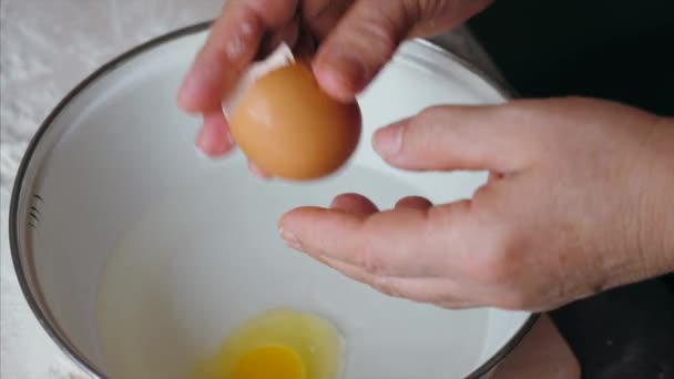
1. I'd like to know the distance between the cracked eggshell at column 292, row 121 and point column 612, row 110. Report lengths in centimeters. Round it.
~11cm
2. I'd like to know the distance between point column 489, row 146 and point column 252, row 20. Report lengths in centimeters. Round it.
~12cm
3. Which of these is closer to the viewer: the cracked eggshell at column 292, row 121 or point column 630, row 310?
The cracked eggshell at column 292, row 121
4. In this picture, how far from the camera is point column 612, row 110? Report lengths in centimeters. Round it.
~35cm
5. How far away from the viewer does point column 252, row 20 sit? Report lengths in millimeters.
~432mm
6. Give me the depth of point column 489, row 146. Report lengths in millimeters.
~354mm
